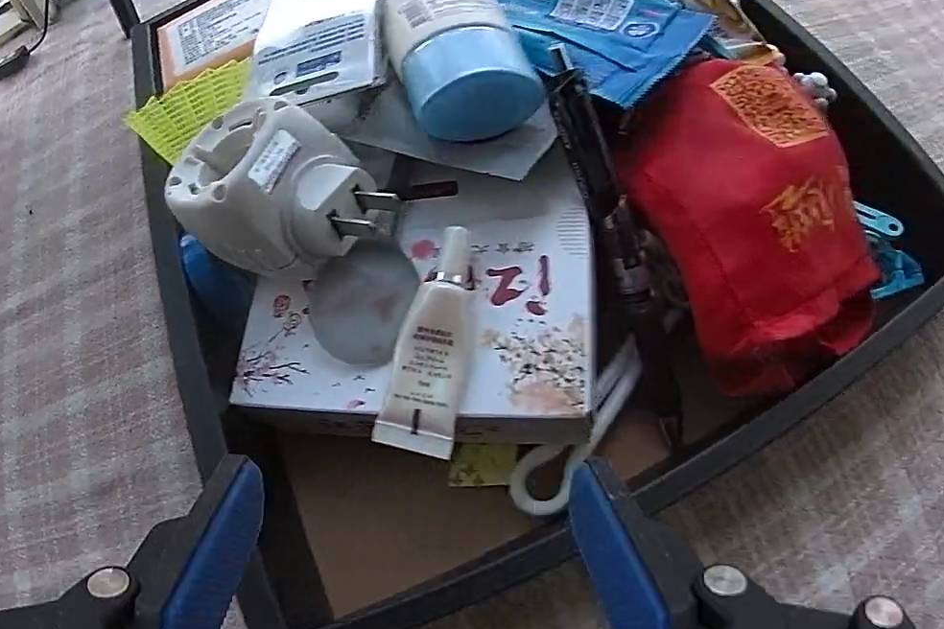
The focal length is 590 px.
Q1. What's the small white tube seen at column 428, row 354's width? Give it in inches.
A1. Side to side, the width of the small white tube seen at column 428, row 354 is about 0.9 inches.

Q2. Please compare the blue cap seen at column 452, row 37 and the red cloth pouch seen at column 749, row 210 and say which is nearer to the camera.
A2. Comparing the blue cap seen at column 452, row 37 and the red cloth pouch seen at column 749, row 210, the smaller distance from the camera belongs to the red cloth pouch.

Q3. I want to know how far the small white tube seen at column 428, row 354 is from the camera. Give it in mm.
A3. In camera coordinates, the small white tube seen at column 428, row 354 has a depth of 171 millimeters.

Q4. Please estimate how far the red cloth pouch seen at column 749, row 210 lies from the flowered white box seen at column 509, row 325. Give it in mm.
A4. Between the red cloth pouch seen at column 749, row 210 and the flowered white box seen at column 509, row 325, the distance is 81 millimeters.

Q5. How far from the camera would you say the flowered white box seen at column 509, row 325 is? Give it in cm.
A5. Measured from the camera, the flowered white box seen at column 509, row 325 is 17.3 centimeters away.

